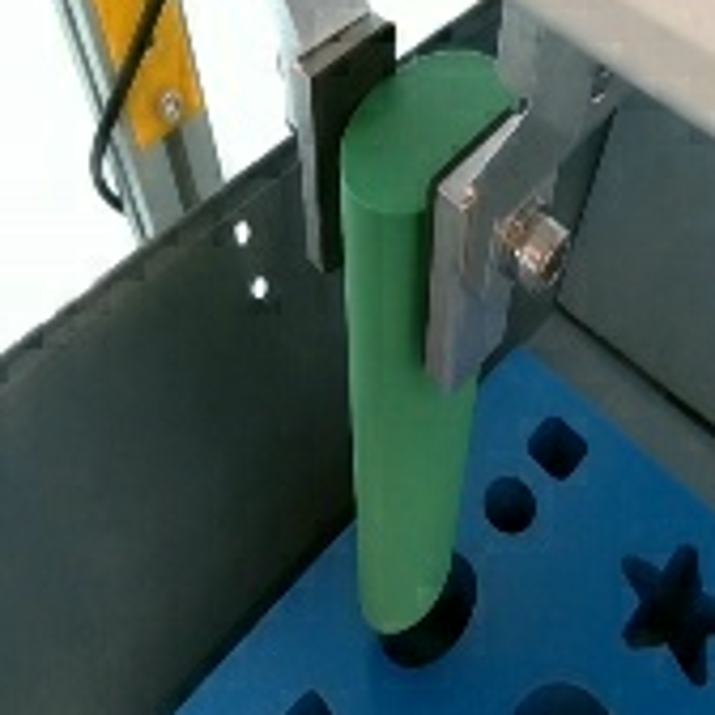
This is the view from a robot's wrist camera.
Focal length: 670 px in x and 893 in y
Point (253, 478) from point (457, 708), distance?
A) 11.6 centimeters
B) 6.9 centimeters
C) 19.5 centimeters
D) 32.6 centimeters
A
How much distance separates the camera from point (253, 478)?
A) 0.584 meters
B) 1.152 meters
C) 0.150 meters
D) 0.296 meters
D
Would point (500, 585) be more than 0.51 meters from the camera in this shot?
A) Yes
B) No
B
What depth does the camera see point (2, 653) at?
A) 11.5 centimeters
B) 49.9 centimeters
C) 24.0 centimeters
C
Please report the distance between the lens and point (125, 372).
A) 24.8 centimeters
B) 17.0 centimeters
A
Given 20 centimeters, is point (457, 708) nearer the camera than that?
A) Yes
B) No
B
